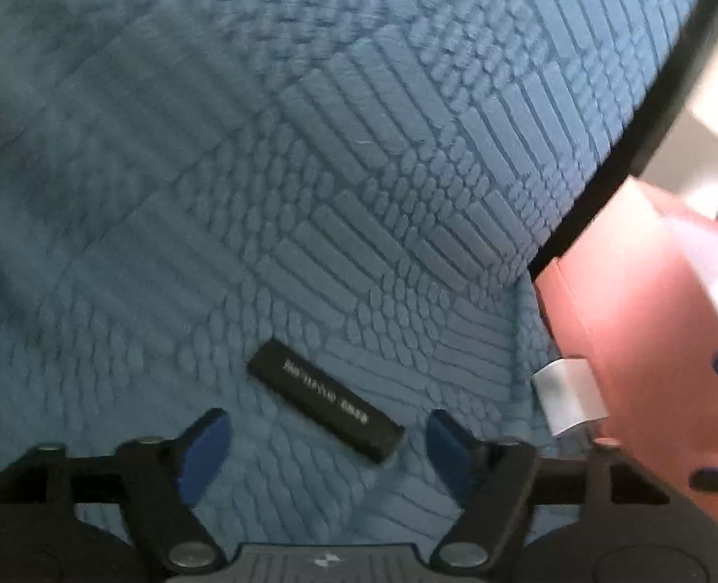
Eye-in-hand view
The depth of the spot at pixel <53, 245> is seventeen centimetres.
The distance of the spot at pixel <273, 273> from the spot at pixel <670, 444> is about twenty-six centimetres.
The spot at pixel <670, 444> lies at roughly twenty-three centimetres from the camera.
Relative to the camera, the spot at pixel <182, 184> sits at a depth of nineteen centimetres.
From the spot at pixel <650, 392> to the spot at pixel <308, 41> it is twenty-seven centimetres.
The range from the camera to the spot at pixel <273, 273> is twenty-four centimetres.
